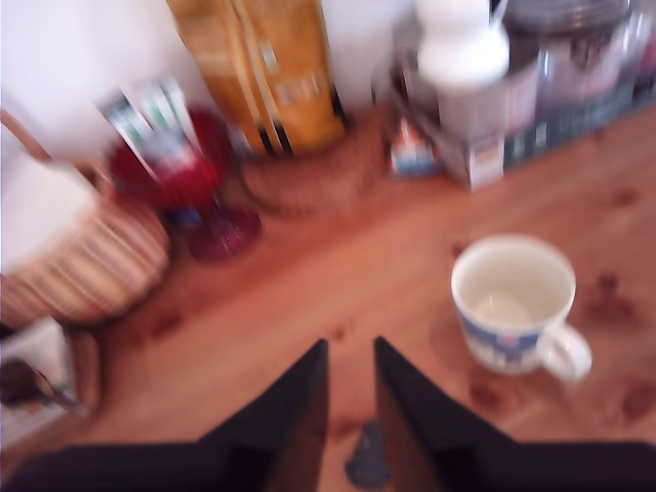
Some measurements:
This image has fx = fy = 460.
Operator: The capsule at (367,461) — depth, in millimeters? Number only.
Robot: 362
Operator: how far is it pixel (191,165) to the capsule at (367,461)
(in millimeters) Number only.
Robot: 334
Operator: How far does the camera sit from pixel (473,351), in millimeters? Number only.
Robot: 408
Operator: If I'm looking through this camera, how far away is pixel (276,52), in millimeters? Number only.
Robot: 503
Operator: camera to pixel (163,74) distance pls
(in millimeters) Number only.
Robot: 597
